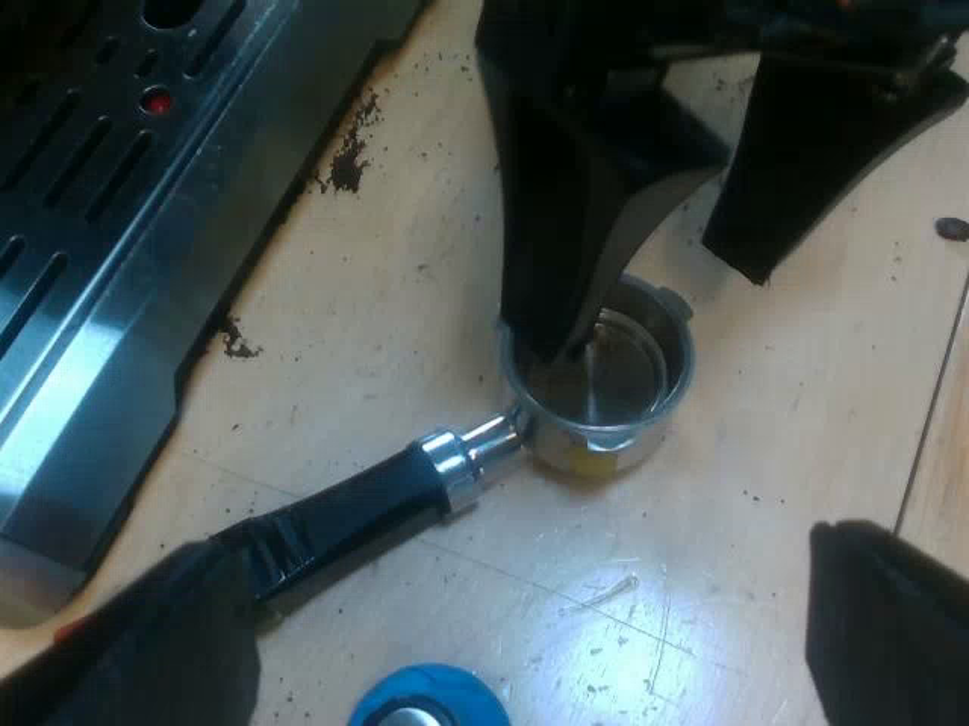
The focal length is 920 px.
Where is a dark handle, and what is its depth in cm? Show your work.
Pixel: (305, 537)
Opposite edges: (321, 491), (351, 556)
Apparent size = sqrt((351 - 321)**2 + (556 - 491)**2) = 72 px
Real size ~ 2.2 cm
Distance from the camera = focal length * real size / apparent size = 920 * 2.2 / 72 = 28.1 cm
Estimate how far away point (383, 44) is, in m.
0.372
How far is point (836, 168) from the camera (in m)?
0.240
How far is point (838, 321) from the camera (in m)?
0.326
